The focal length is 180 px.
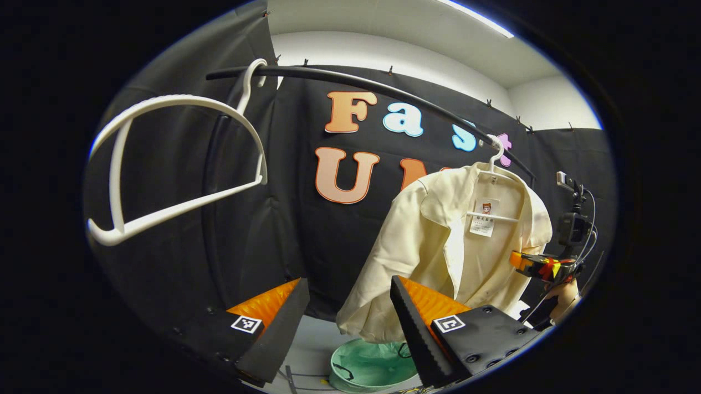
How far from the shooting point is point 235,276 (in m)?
0.59

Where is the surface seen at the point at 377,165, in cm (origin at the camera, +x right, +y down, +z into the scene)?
(13.8, -18.1, 88.1)

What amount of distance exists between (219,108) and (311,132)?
0.86 meters

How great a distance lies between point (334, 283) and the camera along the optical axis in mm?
980

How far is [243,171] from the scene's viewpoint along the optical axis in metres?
0.66

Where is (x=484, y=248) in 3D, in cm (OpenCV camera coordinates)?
(28.3, 12.1, 28.0)

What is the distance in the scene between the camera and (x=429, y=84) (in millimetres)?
858

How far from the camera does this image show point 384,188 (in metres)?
0.89

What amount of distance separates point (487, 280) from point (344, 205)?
30.01 inches

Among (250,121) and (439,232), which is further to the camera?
(250,121)

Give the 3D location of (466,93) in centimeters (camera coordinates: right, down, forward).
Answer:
(84.9, -86.0, 86.5)

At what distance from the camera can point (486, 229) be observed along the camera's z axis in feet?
0.92

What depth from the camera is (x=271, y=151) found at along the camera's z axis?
84.2 centimetres

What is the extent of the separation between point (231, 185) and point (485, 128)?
1393 mm

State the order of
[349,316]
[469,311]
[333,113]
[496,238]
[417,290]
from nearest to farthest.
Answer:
[469,311] → [417,290] → [496,238] → [349,316] → [333,113]

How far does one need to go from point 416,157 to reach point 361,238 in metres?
0.58

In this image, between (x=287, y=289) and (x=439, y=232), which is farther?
(x=439, y=232)

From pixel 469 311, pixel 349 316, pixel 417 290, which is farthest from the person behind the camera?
pixel 349 316

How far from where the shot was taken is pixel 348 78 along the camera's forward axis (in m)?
0.17

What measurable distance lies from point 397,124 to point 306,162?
0.55 metres

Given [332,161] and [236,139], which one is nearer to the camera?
[236,139]

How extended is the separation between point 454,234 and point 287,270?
3.375ft

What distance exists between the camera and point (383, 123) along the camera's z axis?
0.87 metres
